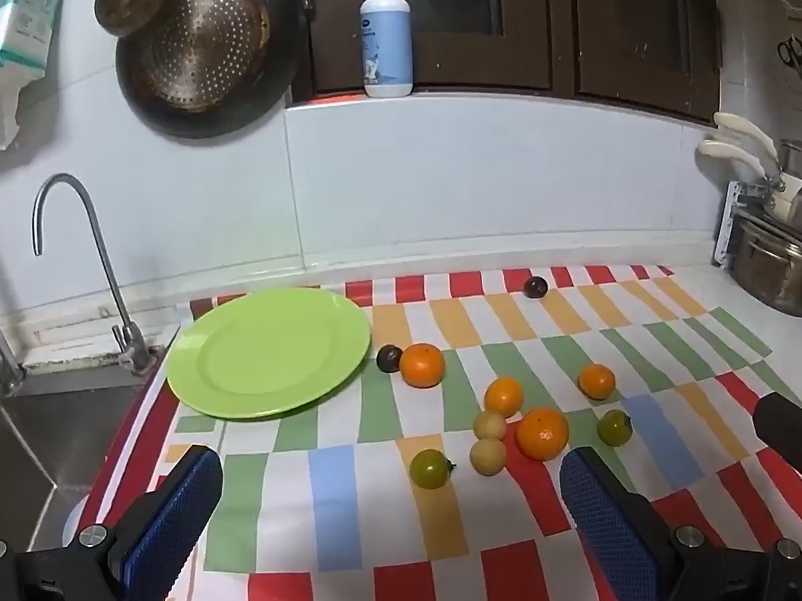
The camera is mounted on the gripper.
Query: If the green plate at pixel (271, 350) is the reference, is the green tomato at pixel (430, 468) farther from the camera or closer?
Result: Closer
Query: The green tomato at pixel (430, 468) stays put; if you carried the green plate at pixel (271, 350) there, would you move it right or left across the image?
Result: Right
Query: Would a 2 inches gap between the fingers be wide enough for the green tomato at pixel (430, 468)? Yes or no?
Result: Yes
